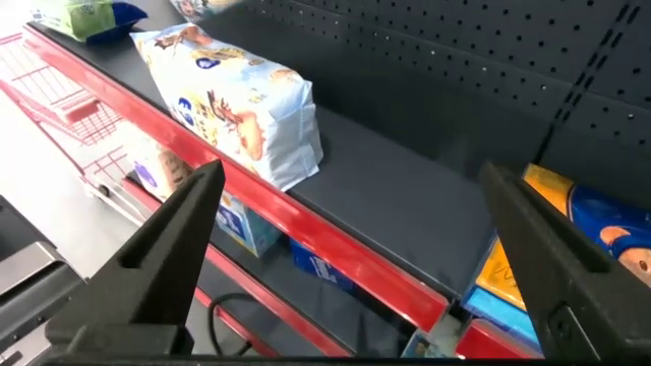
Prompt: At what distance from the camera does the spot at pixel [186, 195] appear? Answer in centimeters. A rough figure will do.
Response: Estimated at 10 cm.

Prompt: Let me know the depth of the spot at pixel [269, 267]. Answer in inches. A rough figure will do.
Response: It's 29 in away.

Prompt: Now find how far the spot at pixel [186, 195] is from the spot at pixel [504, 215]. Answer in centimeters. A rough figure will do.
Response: Roughly 10 cm in a straight line.

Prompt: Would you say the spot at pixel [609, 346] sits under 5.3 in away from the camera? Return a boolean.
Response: true

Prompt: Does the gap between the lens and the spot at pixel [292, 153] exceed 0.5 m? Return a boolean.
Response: false

